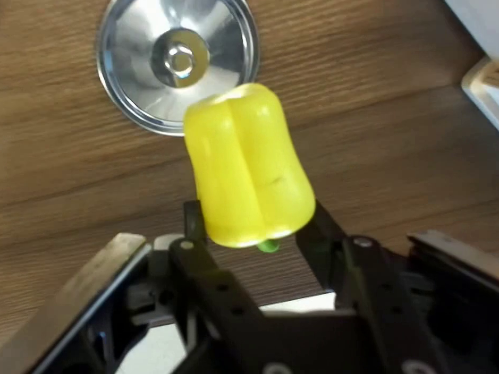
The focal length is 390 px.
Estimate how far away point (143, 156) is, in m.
0.27
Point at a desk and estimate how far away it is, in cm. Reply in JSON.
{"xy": [25, 172], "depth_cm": 27.6}
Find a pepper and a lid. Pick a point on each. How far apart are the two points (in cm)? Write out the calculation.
Pepper: pixel (248, 164), depth ≈ 14.8 cm
Lid: pixel (178, 59), depth ≈ 24.1 cm
Offset in the image plane ≈ 7.6 cm
Depth offset = 24.1 - 14.8 = 9.3 cm
Total distance = √(offset in the image plane² + depth offset²) = √(7.6² + 9.3²) = 12.0 cm
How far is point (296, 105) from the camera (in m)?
0.26
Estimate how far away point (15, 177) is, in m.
0.28
